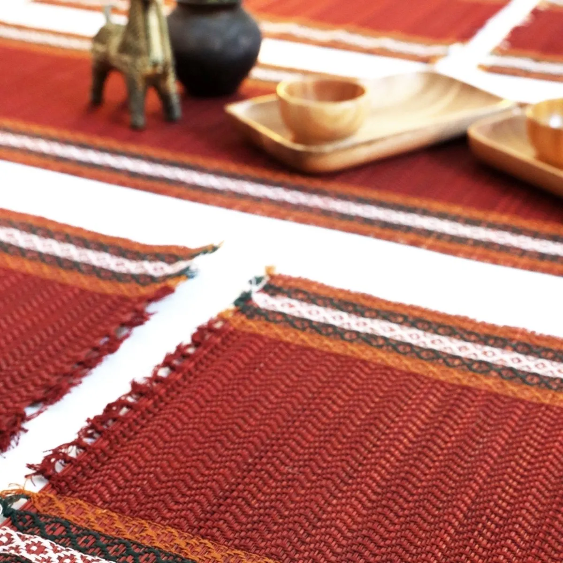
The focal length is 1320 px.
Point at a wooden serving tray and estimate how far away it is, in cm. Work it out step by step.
Pixel: (385, 124)
Edge pixels: (245, 135), (513, 103)
Size in pixels = √((513 − 245)² + (135 − 103)²) = 270 px
Physical size ≈ 24.7 cm
Distance = focal length × physical size / size in pixels = 1320 × 24.7 / 270 = 120.8 cm
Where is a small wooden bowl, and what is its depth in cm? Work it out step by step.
Pixel: (323, 109)
Edge pixels: (280, 110), (368, 107)
Size in pixels = √((368 − 280)² + (110 − 107)²) = 88 px
Physical size ≈ 7.6 cm
Distance = focal length × physical size / size in pixels = 1320 × 7.6 / 88 = 114.0 cm
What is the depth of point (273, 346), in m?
0.927
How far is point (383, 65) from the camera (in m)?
1.435
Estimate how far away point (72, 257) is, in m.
1.012
